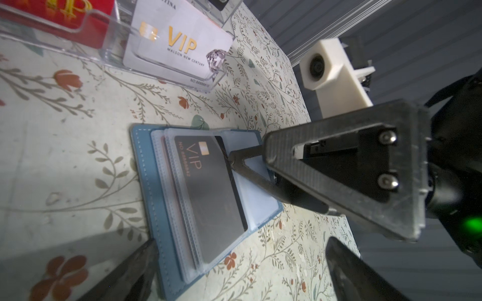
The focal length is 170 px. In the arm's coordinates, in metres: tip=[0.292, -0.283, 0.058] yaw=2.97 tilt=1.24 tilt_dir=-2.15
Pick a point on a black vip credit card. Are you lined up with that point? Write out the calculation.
Black vip credit card: pixel (220, 218)
Spot straight below the gripper: (201, 252)
Gap right in the picture ≈ 0.014 m
Gap up in the picture ≈ 0.022 m
Picture right, in the arm's axes = (cos(yaw), sin(yaw)) = (cos(2.97), sin(2.97)) = (-0.985, 0.171)
Picture up, in the arm's axes = (-sin(yaw), cos(yaw)) = (-0.171, -0.985)
Move = gap right * picture right + gap up * picture up = 0.014 * (-0.985, 0.171) + 0.022 * (-0.171, -0.985) = (-0.018, -0.019) m
Goal = tip + move = (0.292, -0.283) + (-0.018, -0.019) = (0.274, -0.302) m
Length of the move = sqrt((-0.018)^2 + (-0.019)^2) = 0.026 m
Lined up (within 0.02 m)? 0.026 >= 0.02, so no
